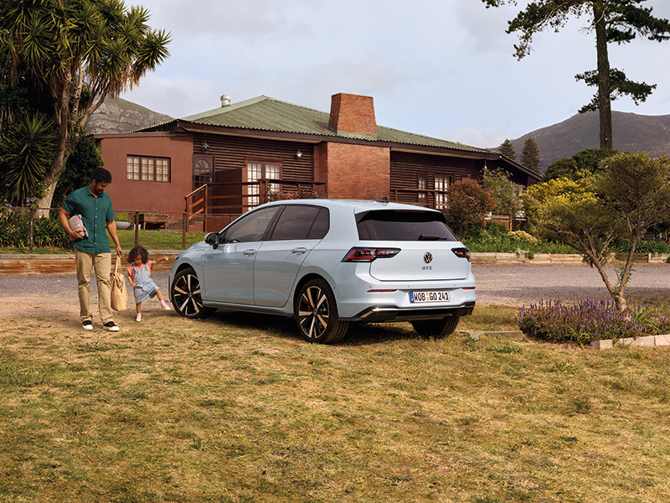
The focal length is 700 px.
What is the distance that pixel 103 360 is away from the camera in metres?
6.67

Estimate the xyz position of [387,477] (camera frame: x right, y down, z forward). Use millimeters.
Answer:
(286, 1234, 3816)

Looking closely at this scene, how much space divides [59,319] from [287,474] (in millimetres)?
6645

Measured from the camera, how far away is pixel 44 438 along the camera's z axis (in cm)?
425

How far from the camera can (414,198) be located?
33952mm

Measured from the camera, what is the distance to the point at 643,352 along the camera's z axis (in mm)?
7841

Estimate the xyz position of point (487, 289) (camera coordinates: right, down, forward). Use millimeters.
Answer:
(3355, 836, 15333)

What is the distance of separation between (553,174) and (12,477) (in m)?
32.3

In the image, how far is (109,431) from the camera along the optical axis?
4440 mm

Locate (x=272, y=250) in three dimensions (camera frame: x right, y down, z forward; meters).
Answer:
(-0.78, -0.02, 8.75)

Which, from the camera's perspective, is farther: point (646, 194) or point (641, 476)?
point (646, 194)

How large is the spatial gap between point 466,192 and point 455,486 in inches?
955

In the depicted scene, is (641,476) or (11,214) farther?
(11,214)

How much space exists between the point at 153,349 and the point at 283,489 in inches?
163

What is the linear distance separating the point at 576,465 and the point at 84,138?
22866 mm

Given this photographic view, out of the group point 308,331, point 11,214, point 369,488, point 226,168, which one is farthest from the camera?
point 226,168

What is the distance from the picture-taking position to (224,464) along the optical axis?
3.93 m

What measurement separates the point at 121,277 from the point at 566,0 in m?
33.8

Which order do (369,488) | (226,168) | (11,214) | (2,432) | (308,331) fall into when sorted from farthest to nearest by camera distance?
(226,168)
(11,214)
(308,331)
(2,432)
(369,488)

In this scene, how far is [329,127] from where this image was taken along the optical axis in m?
33.5

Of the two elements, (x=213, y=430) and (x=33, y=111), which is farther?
(x=33, y=111)

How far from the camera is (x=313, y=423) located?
15.7 ft

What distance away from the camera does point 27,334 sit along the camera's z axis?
26.6 feet
